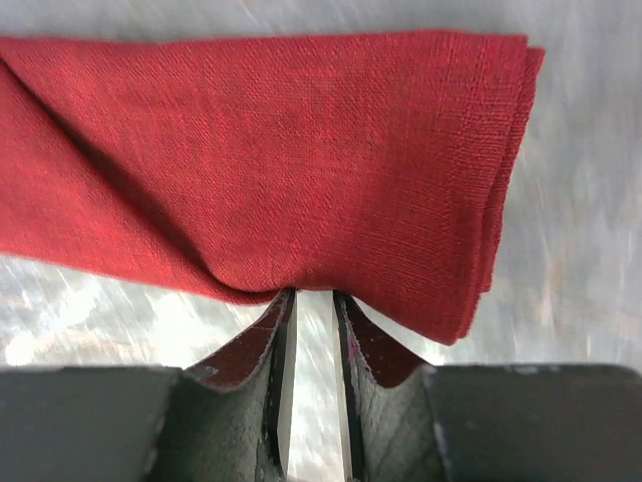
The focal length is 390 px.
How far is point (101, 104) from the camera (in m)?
0.138
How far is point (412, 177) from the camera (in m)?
0.114
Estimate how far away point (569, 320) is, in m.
0.138
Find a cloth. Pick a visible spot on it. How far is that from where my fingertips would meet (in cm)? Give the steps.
Where the fingertips would meet: pixel (314, 296), depth: about 14.9 cm
Cloth: pixel (235, 171), depth: about 13.3 cm
Forward = object depth - fingertip depth = 13.3 - 14.9 = -1.6 cm
Right of the fingertips: about -2.7 cm
Down from the fingertips: about -4.5 cm
Straight-line distance = sqrt(forward^2 + right^2 + down^2) = sqrt((-1.6)^2 + (-2.7)^2 + (-4.5)^2) = 5.5 cm
